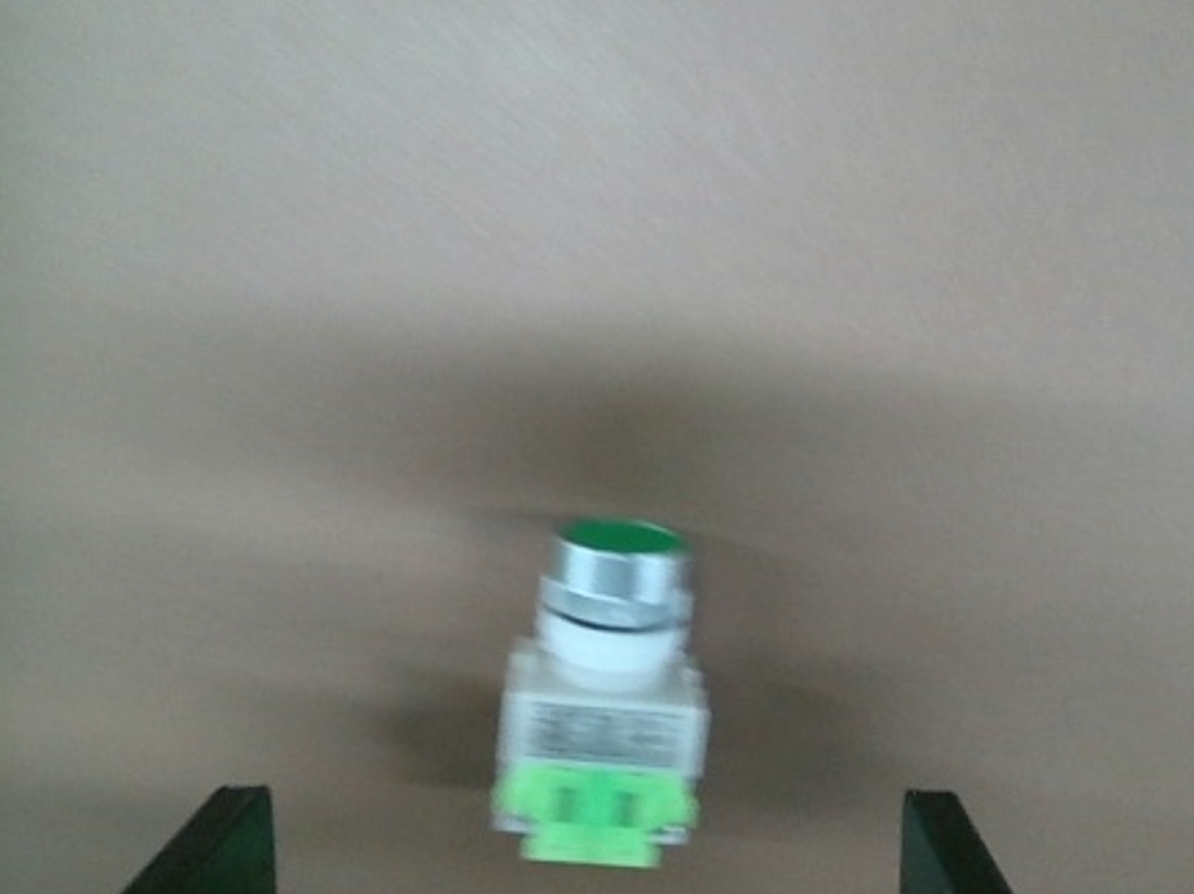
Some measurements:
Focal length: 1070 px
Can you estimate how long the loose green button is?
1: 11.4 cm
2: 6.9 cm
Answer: 2
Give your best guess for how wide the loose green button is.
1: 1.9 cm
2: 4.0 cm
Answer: 2
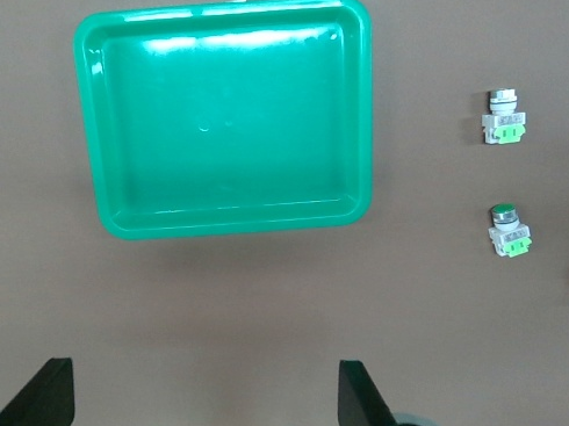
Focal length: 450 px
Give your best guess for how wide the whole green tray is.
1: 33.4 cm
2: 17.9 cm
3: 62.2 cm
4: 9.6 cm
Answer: 1
